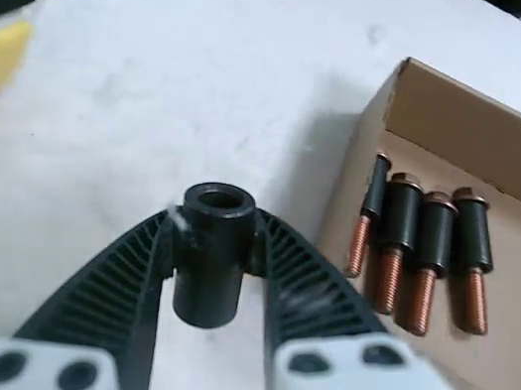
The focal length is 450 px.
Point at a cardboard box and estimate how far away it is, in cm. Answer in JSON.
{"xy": [456, 117], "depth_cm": 24.6}
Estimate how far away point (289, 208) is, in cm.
22.7
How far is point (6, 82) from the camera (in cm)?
22.9
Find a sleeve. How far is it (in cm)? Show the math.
Position in the image: (213, 261)
Edge pixels: (210, 183), (223, 324)
Span in the image = sqrt((223 - 210)^2 + (324 - 183)^2) = 142 px
True span: about 4.2 cm
Distance from the camera = focal length * true span / span in the image = 450 * 4.2 / 142 = 13.3 cm
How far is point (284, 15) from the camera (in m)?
0.311
